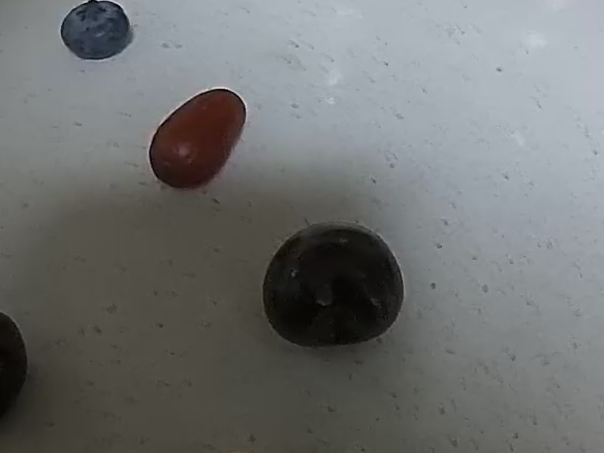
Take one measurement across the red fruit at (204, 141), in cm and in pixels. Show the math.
Physical size ≈ 2.0 cm
Endpoints: (167, 117), (229, 158)
Size in the image = √((229 − 167)² + (158 − 117)²) = 74 px
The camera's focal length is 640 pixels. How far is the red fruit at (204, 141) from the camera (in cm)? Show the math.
Distance from the camera = focal length × physical size / size in the image = 640 × 2.0 / 74 = 17.3 cm
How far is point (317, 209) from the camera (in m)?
0.16
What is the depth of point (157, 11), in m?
0.20
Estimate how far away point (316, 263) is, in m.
0.13
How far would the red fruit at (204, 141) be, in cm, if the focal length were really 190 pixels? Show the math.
Distance from the camera = focal length × physical size / size in the image = 190 × 2.0 / 74 = 5.1 cm
